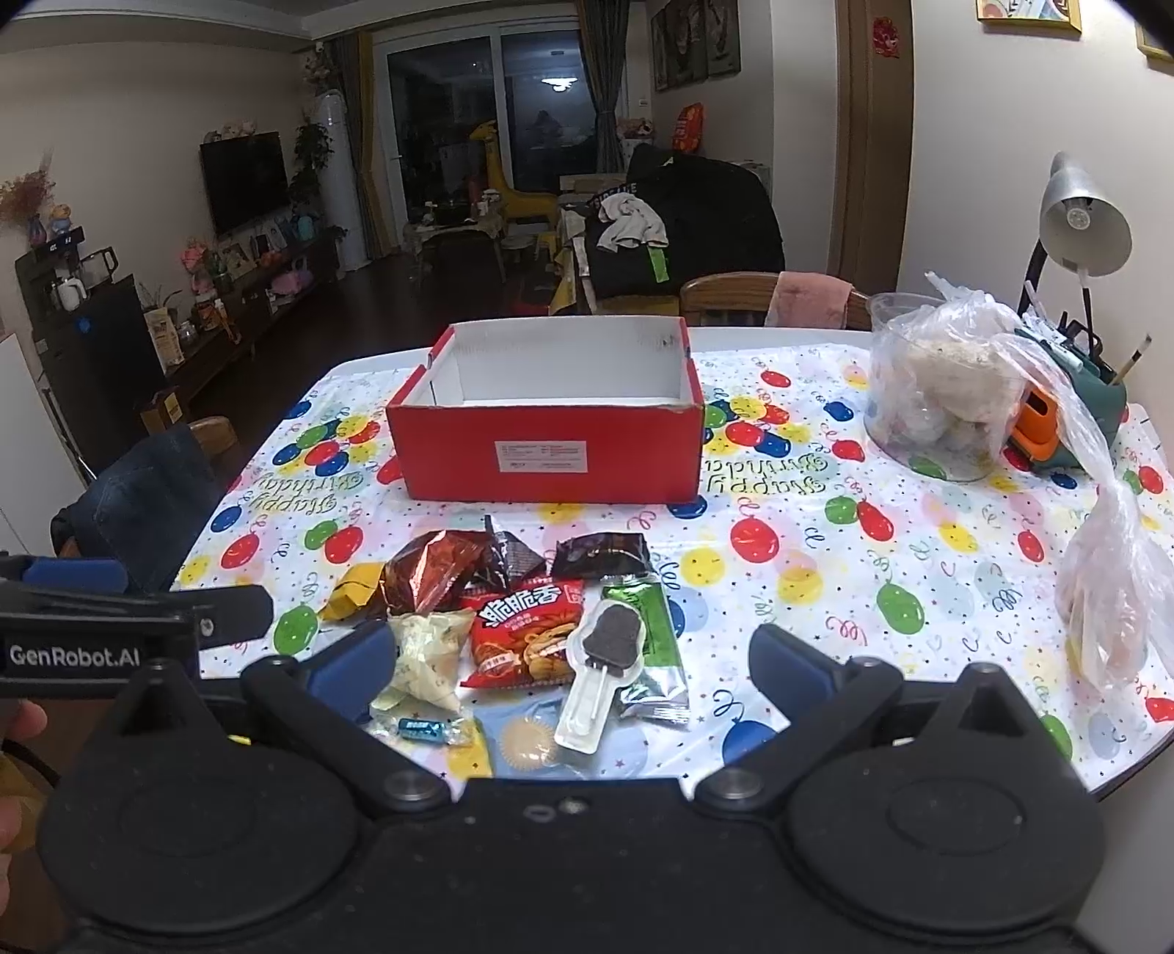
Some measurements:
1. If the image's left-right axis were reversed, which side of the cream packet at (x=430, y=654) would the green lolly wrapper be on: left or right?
Left.
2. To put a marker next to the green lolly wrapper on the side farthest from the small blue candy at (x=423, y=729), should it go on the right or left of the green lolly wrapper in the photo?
Right.
